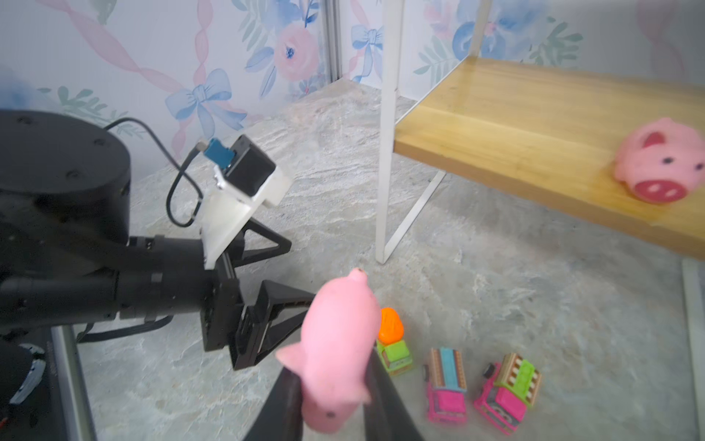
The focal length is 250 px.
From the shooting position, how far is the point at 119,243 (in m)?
0.143

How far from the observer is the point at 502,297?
0.274 meters

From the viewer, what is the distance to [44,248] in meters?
0.111

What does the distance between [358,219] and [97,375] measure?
0.335 metres

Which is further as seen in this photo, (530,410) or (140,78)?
(140,78)

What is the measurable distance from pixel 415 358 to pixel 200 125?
59.3 cm

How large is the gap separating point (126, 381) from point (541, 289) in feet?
1.473

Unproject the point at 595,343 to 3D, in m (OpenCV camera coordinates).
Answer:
(0.253, 0.111, 0.239)

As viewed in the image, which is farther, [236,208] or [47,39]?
[47,39]

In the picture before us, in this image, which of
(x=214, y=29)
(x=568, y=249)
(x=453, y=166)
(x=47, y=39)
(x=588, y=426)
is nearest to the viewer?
(x=453, y=166)

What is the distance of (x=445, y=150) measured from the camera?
7.05 inches

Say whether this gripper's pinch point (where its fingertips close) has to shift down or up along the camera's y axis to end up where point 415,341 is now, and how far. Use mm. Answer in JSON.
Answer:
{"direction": "down", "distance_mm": 66}

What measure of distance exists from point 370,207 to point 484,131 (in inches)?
7.98

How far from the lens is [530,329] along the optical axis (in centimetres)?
25.1

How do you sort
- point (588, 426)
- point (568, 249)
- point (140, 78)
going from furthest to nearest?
point (140, 78), point (568, 249), point (588, 426)

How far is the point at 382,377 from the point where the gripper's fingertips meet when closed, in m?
0.026

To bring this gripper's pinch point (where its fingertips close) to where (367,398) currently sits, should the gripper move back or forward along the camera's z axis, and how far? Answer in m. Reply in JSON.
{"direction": "back", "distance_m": 0.018}

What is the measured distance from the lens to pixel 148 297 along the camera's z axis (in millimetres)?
171

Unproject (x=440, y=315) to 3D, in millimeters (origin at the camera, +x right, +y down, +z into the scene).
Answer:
(116, 97, 267)

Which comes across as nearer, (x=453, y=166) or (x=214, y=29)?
(x=453, y=166)

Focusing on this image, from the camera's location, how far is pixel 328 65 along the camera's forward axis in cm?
73.3

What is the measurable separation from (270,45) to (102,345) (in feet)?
2.024

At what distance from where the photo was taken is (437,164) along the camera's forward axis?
182 mm

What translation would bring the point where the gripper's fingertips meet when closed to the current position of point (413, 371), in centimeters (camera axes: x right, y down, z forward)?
(7.7, 8.5, 14.1)

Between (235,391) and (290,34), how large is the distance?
27.41 inches

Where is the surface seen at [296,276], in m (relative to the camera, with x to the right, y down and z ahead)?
(-0.047, 0.068, 0.312)

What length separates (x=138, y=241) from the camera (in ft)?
0.589
